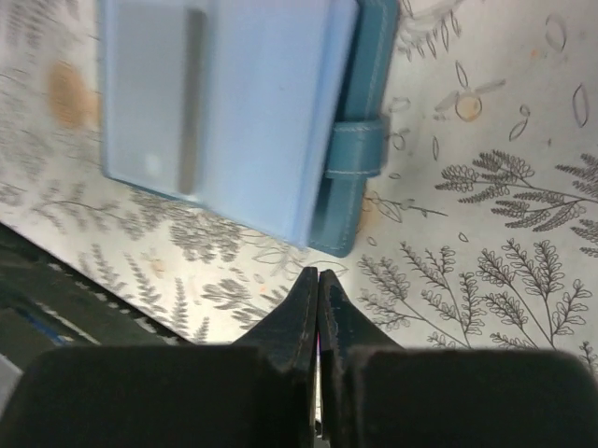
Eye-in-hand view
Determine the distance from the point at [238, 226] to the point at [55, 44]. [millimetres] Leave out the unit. 159
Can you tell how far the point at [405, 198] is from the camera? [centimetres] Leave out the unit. 16.0
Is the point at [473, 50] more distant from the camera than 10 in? No.
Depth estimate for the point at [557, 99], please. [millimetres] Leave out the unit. 128
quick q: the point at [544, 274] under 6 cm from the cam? No.
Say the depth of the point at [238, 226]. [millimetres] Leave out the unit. 206
